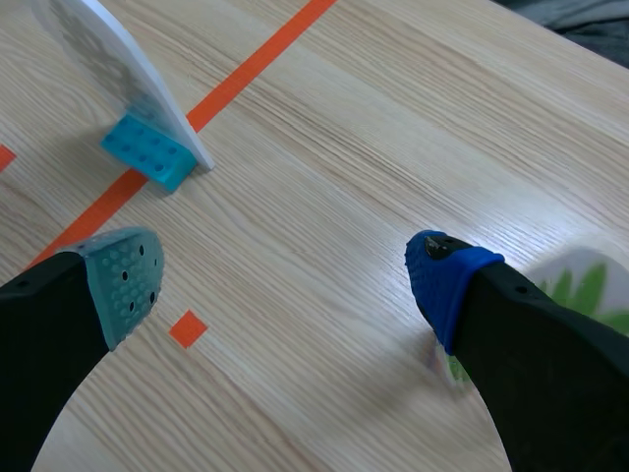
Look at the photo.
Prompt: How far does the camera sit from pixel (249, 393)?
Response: Roughly 0.250 meters from the viewpoint.

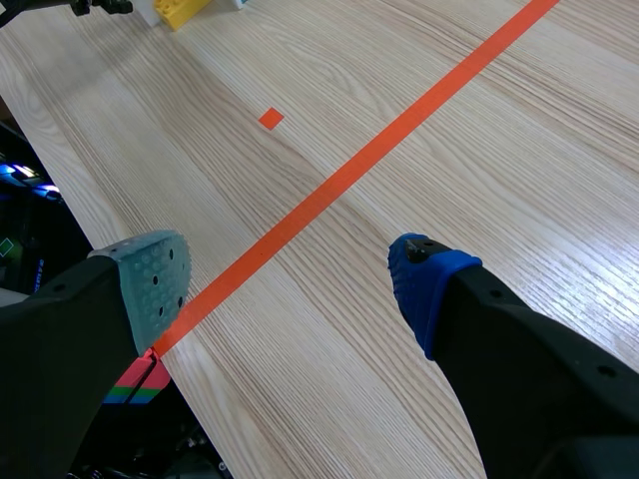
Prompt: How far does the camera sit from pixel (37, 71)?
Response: Roughly 0.490 meters from the viewpoint.

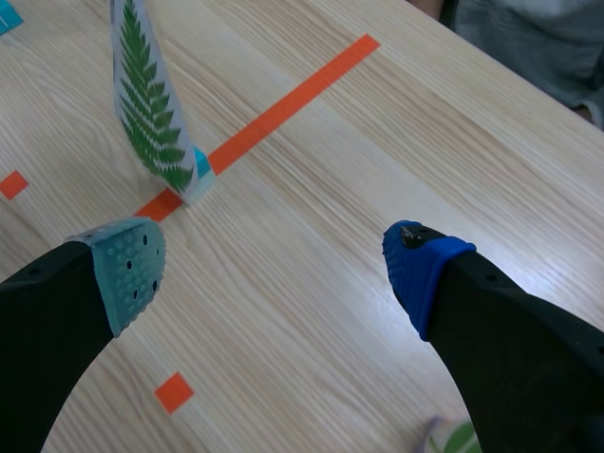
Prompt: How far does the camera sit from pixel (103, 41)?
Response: Roughly 0.361 meters from the viewpoint.

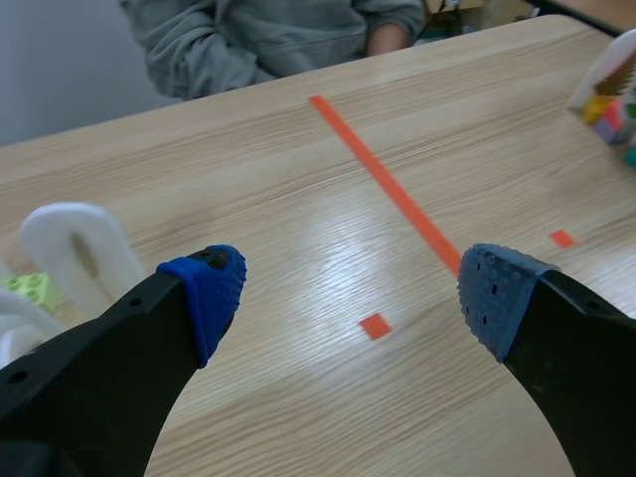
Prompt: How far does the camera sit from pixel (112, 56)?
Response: Roughly 0.894 meters from the viewpoint.

